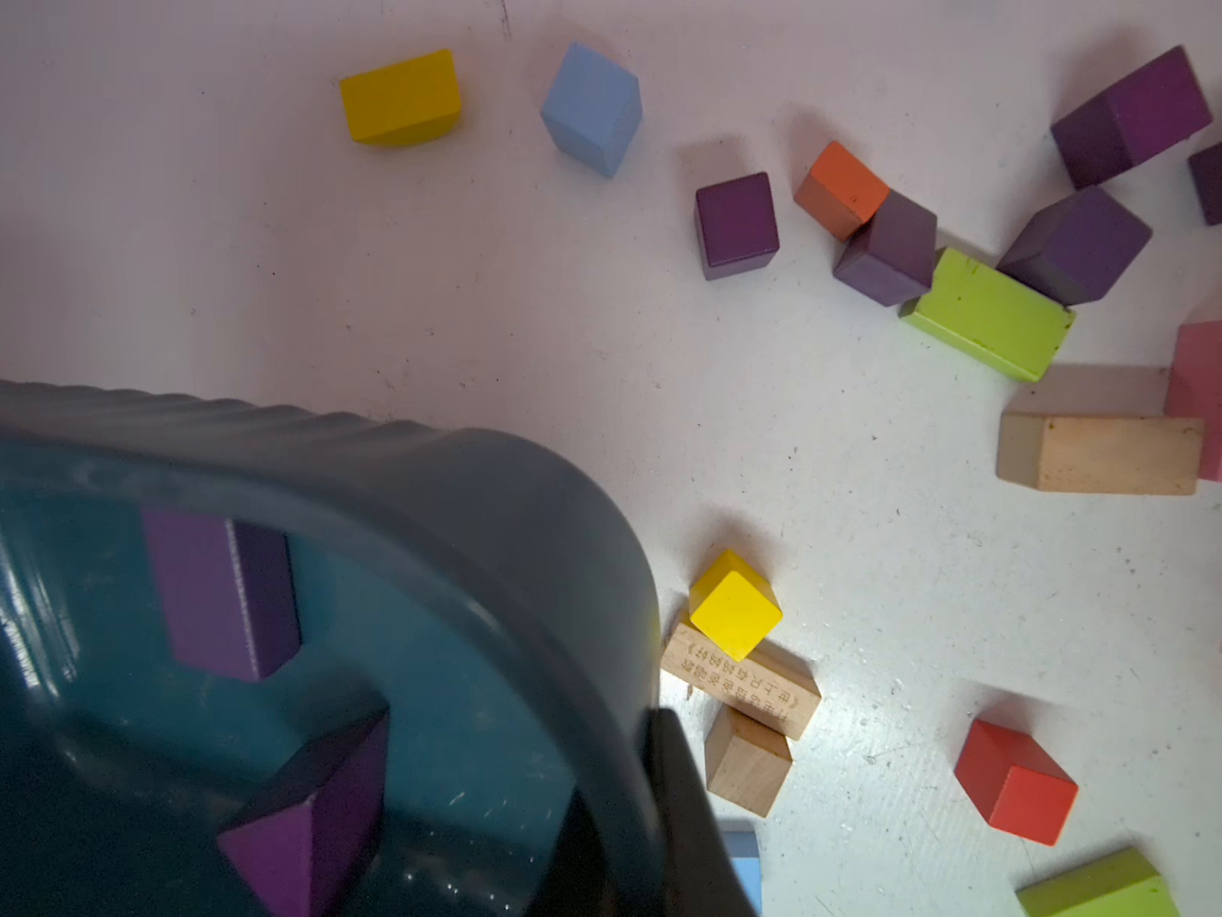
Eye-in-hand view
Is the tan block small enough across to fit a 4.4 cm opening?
yes
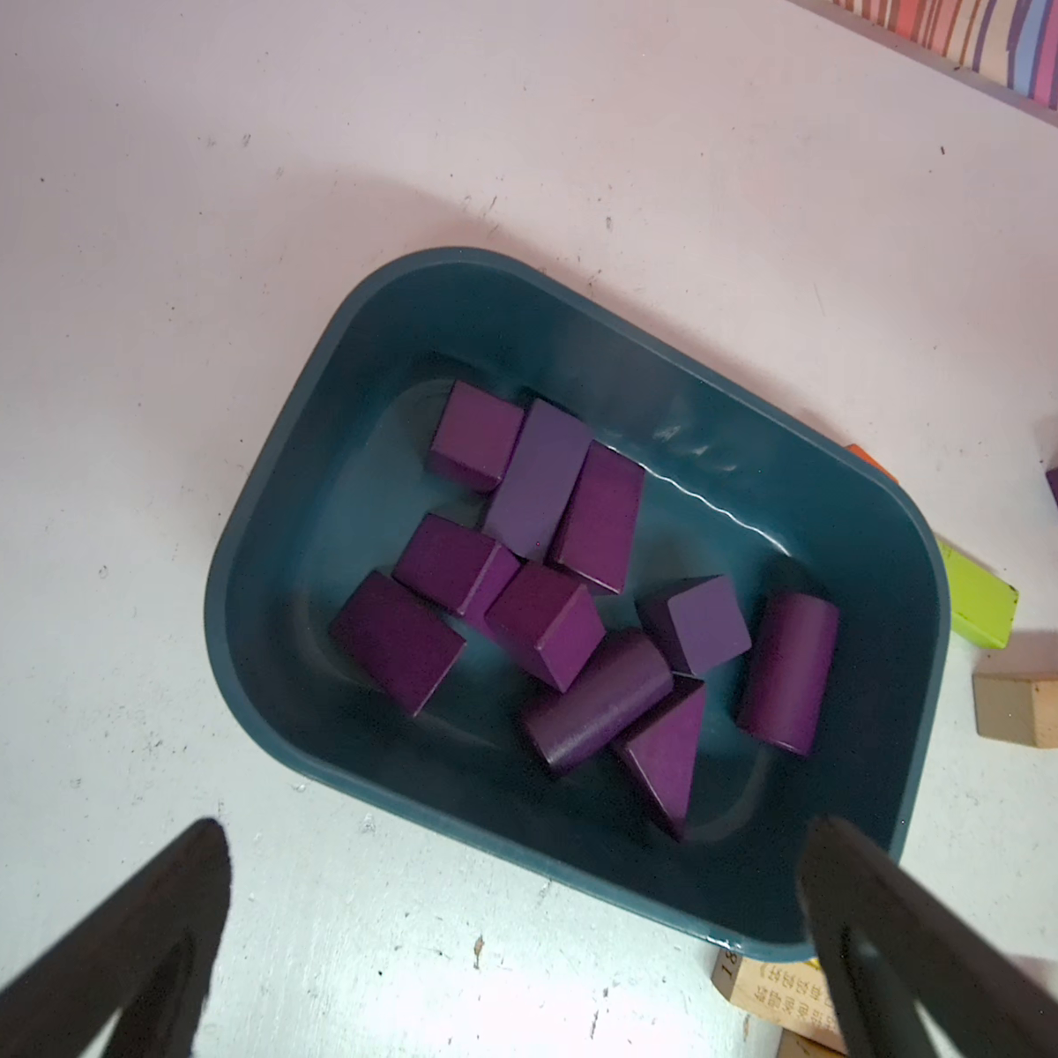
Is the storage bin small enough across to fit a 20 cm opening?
yes
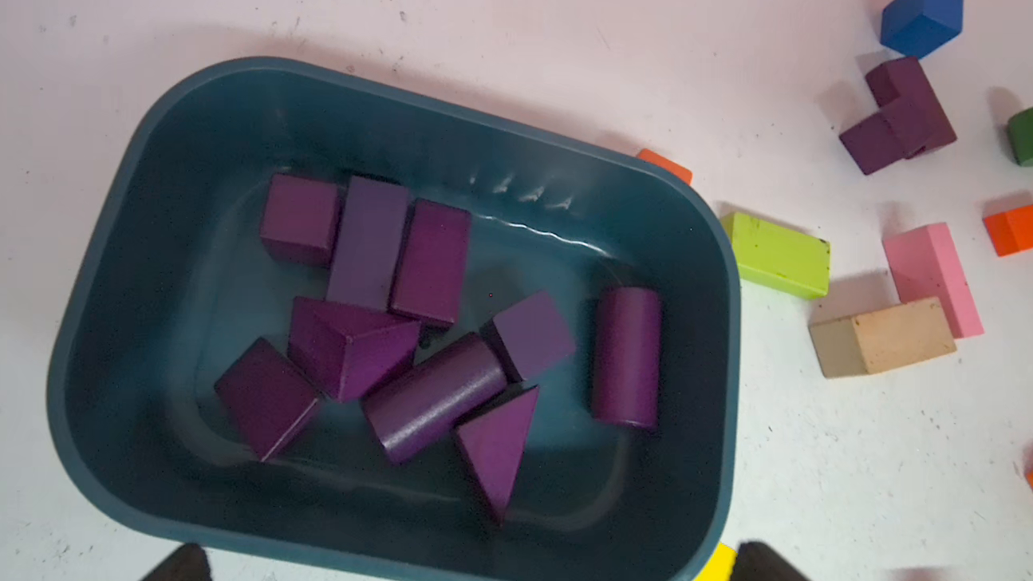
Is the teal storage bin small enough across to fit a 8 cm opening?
no
